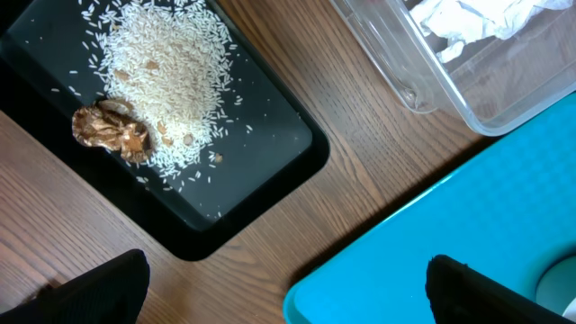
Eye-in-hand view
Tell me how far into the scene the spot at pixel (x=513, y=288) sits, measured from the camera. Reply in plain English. About 36.9 cm from the camera.
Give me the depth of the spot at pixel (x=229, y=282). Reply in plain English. I'd say 34.8 cm.
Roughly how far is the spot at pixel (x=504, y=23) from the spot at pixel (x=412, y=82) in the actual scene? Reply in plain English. Roughly 8.2 cm in a straight line.
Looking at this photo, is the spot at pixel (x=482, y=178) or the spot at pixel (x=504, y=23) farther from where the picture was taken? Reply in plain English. The spot at pixel (x=482, y=178) lies farther out.
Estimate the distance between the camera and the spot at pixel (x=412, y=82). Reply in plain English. Estimated at 26.8 cm.
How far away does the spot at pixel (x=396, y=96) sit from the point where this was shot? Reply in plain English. About 28.3 cm from the camera.
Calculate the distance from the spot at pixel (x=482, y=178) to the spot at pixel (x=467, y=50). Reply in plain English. That's roughly 13.8 cm.
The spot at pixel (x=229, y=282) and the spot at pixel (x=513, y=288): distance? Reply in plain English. I'd say 35.8 cm.
